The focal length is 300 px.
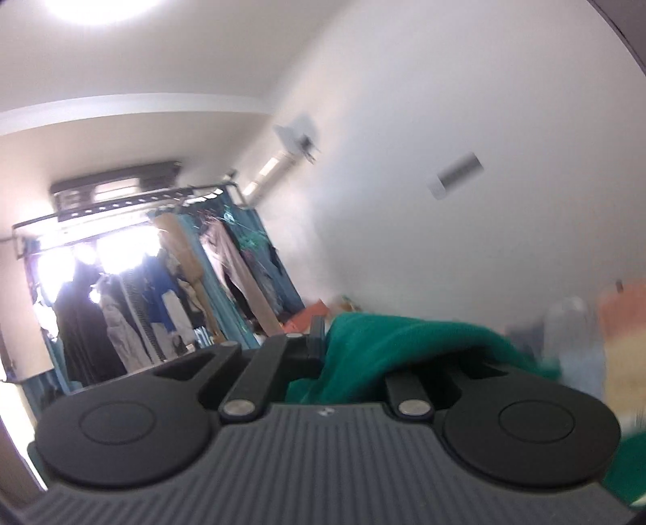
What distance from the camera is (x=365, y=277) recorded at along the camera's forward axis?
2.327 m

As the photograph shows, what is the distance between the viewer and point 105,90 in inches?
52.41

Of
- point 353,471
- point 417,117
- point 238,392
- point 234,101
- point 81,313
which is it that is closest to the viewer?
point 353,471

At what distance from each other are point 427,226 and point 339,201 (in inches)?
28.78

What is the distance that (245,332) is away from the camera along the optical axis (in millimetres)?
1909

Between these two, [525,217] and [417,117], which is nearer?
[525,217]

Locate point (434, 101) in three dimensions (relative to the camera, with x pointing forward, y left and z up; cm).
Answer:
(160.3, -64.3, 93.8)

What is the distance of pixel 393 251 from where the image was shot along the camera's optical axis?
6.907 feet

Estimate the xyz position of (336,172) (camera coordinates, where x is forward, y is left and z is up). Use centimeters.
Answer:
(223.9, -4.9, 62.6)

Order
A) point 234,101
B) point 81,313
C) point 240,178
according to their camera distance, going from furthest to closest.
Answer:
point 240,178
point 234,101
point 81,313

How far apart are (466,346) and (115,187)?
2419 millimetres

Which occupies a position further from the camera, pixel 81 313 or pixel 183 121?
pixel 183 121

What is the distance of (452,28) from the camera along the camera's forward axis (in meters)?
1.347

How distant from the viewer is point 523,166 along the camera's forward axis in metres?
1.377

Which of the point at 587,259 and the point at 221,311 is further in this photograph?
the point at 221,311

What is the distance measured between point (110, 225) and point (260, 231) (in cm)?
127.5

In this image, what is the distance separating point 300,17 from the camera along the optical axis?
171.0 cm

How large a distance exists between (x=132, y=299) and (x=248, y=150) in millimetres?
1630

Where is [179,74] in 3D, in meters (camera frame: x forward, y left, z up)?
(1.637, 1.041, 1.259)

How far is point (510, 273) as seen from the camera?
157.9cm

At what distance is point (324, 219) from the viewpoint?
2447mm

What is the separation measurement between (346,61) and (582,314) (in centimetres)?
213.3

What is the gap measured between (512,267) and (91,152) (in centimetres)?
280.2
